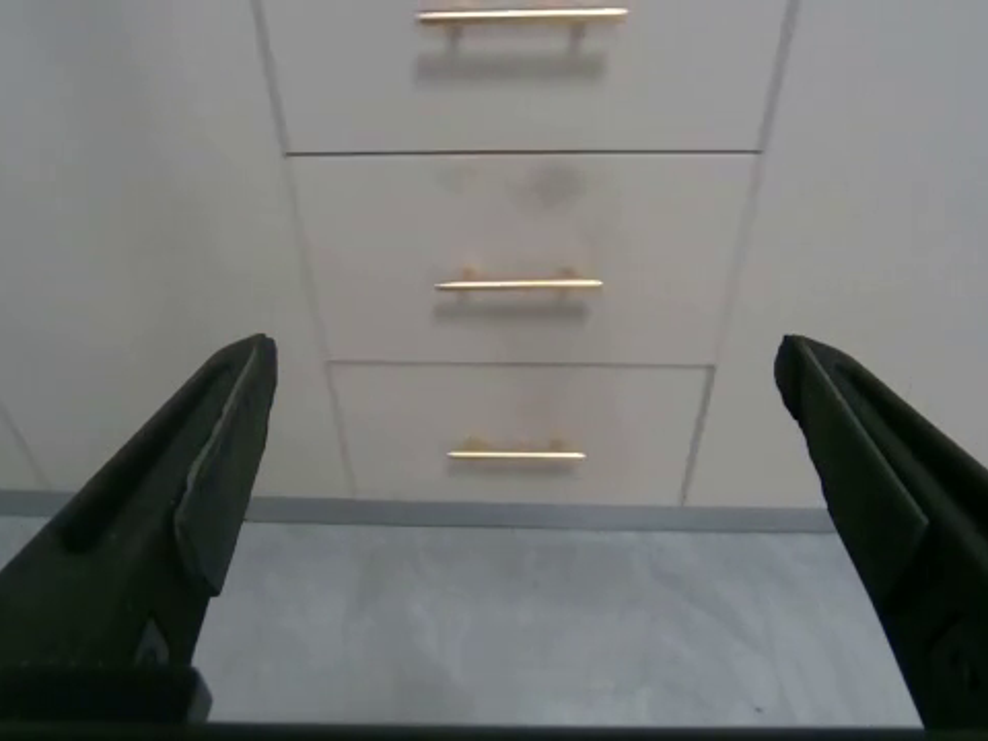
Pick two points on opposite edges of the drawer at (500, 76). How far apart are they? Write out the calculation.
Real size ≈ 39.9 cm
Edges: (274, 76), (770, 76)
Size in the image = 770 − 274 = 496 px
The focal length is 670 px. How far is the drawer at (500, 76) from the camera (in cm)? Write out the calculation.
Distance = focal length × real size / size in the image = 670 × 39.9 / 496 = 53.9 cm
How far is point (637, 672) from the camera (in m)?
0.75
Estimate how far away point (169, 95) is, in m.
0.56
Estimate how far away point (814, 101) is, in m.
0.55
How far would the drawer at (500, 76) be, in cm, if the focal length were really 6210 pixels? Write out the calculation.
Distance = focal length × real size / size in the image = 6210 × 39.9 / 496 = 499.6 cm
